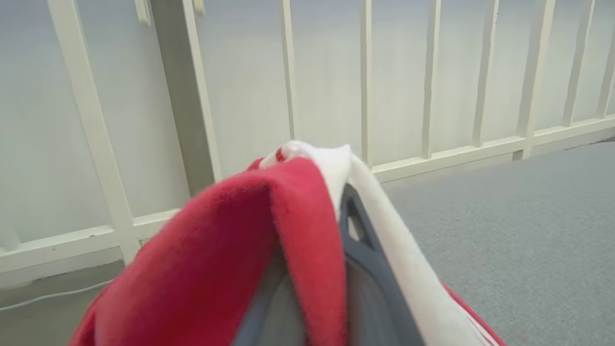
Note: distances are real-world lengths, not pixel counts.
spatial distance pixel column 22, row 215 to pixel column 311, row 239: 113.0 cm
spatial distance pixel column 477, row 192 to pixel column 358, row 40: 63.0 cm
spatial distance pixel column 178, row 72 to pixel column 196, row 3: 19.9 cm
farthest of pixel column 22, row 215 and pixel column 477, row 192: Pixel column 22, row 215
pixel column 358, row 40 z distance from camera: 99.5 cm
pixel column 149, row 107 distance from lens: 96.0 cm
